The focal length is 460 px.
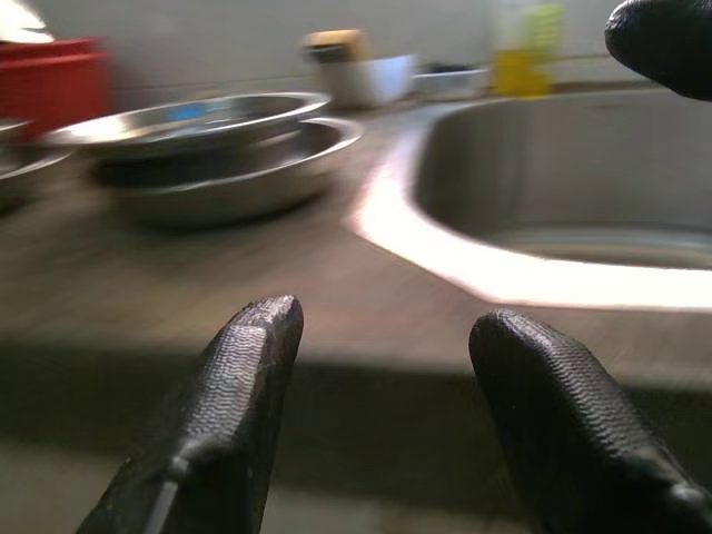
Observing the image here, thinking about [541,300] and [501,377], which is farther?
[541,300]

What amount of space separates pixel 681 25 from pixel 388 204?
0.154m

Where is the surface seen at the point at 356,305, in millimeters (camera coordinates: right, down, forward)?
(0, 14, 164)

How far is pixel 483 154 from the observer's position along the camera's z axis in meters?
0.540

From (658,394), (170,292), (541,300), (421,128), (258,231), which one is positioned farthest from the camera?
(421,128)

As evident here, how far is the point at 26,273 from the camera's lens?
0.217 metres

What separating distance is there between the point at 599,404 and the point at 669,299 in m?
0.111

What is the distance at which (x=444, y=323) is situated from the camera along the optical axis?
150 millimetres

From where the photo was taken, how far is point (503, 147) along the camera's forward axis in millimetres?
548

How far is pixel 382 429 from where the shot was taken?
0.475ft

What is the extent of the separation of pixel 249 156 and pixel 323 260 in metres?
0.076

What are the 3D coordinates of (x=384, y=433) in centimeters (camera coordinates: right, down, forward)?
(0.9, 5.4, 14.5)

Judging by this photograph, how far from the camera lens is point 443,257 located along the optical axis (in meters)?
0.193

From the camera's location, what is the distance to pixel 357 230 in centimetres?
22.6

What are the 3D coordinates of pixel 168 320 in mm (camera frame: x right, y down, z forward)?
(-70, 20, 167)

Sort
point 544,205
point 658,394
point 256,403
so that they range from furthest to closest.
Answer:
point 544,205 → point 658,394 → point 256,403

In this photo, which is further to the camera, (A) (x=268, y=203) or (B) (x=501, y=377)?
(A) (x=268, y=203)

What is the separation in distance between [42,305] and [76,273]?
0.029 m

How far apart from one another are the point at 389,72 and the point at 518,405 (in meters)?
0.513

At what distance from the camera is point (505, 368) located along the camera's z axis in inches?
3.41

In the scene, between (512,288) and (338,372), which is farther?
(512,288)

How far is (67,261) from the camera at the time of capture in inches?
8.79

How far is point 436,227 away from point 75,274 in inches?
6.82
